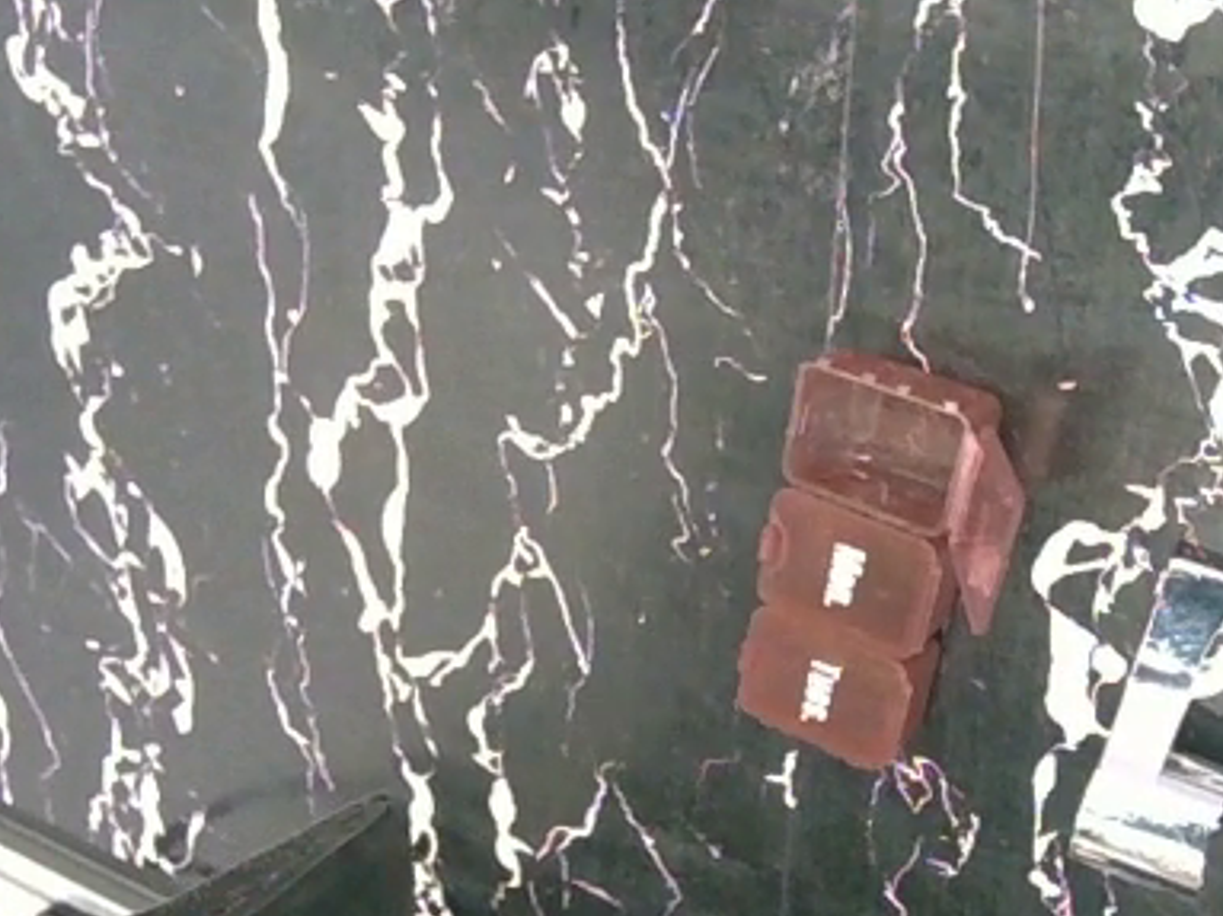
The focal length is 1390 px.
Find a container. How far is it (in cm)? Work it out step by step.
Position in the image: (854, 569)
Edges: (765, 538), (950, 615)
Size in pixels = √((950 - 765)² + (615 - 538)²) = 200 px
Real size ≈ 4.3 cm
Distance = focal length · real size / size in pixels = 1390 · 4.3 / 200 = 29.9 cm
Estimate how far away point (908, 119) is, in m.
0.273
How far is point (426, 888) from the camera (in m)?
0.436
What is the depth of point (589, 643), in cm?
36.4
